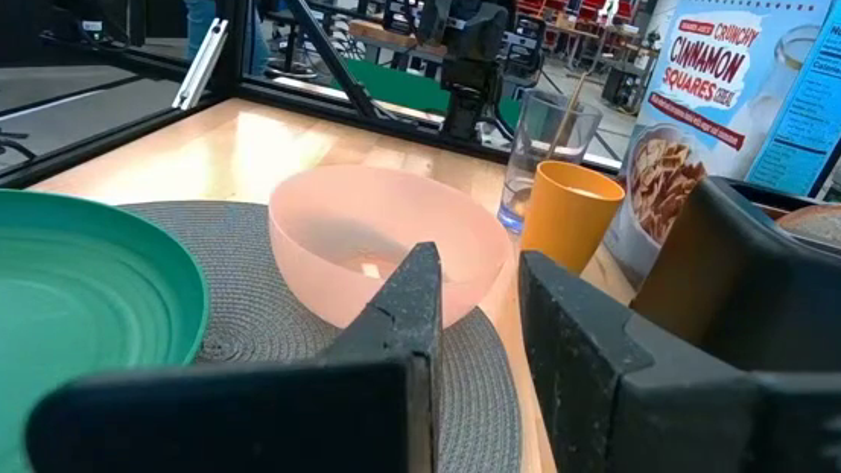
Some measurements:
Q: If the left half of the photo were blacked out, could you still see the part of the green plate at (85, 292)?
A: no
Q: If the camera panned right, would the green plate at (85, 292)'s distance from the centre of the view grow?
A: yes
